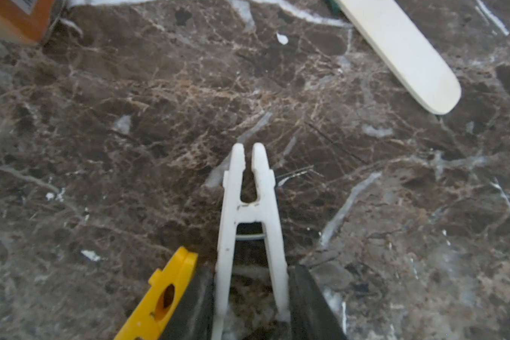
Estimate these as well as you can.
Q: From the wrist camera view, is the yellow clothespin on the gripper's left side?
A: yes
